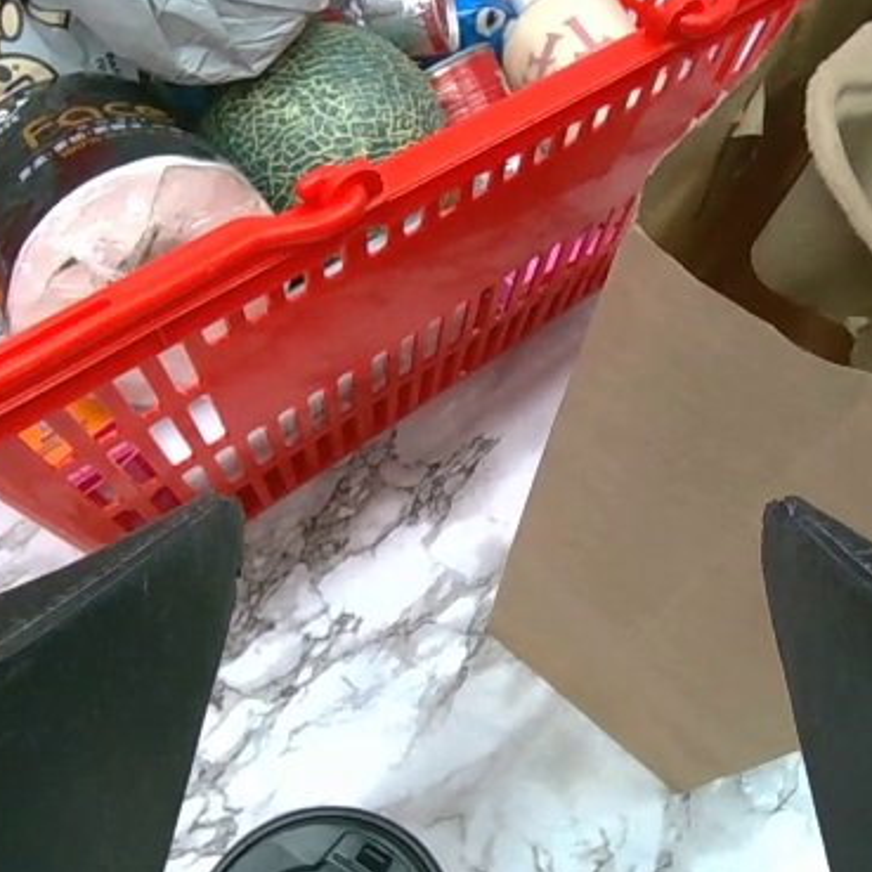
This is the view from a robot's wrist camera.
### Is the basket at pixel (298, 332) sitting left or right of the fingertips?
Confirmed: left.

### Please report the left/right offset of the tall brown paper bag at pixel (698, 417) from the gripper. Answer in centimeters. No need to be exact.
Just about 4 cm right.

### What is the remaining forward travel for the fingers to reach the tall brown paper bag at pixel (698, 417)? Answer in centimeters. No need to be exact.
The tall brown paper bag at pixel (698, 417): 5 cm.

